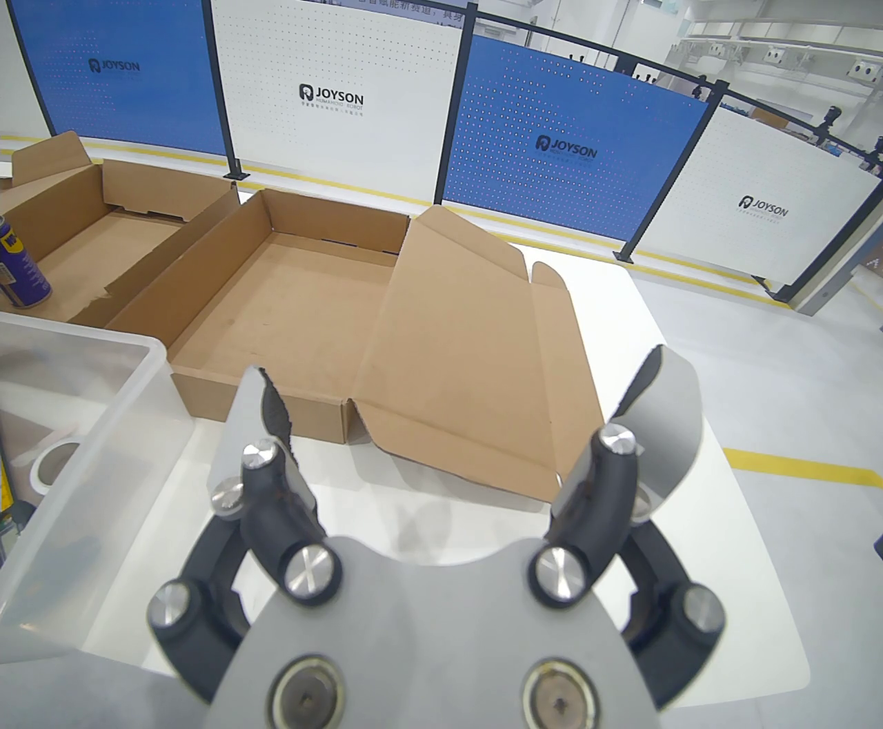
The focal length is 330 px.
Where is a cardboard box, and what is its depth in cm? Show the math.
Pixel: (458, 357)
Edges: (161, 273), (590, 377)
Size in pixels = sqrt((590 - 161)**2 + (377 - 273)**2) = 441 px
True size ~ 48.1 cm
Distance = focal length * true size / size in pixels = 330 * 48.1 / 441 = 36.0 cm
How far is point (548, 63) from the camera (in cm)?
172.5
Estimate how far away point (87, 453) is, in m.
0.165
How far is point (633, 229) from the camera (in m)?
2.326
